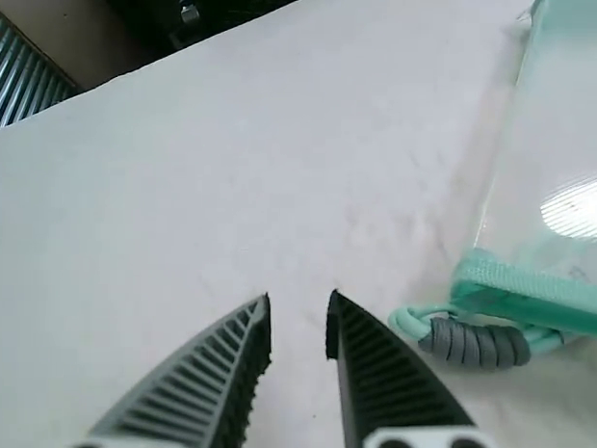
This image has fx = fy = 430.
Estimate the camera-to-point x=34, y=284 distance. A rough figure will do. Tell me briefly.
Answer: Its depth is about 271 mm.
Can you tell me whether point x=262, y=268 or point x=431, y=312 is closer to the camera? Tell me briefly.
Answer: Should be point x=431, y=312.
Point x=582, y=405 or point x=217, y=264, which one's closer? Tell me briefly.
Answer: Point x=582, y=405 is closer to the camera.
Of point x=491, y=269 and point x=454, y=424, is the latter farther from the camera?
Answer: No
